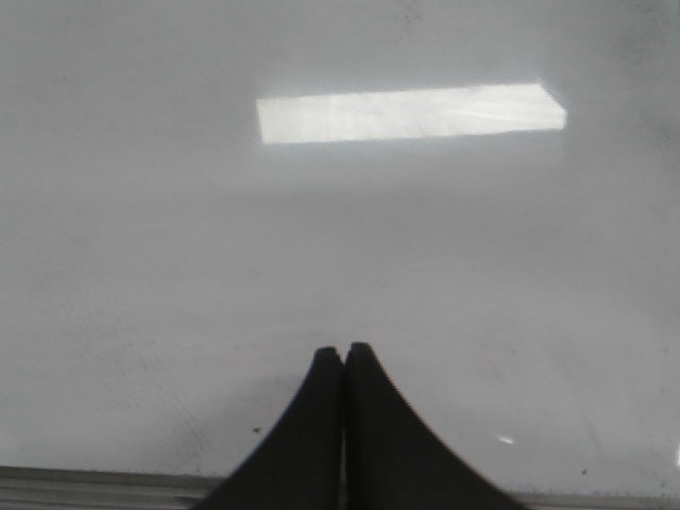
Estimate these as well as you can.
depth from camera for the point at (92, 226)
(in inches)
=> 6.1 in
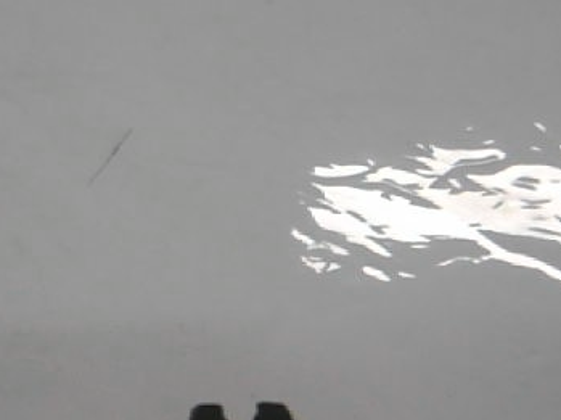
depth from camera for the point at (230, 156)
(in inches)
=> 7.9 in
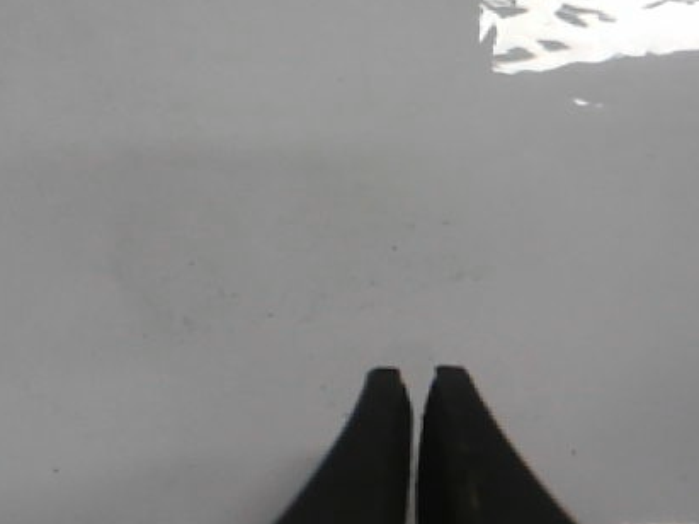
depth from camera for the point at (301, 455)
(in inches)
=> 6.3 in
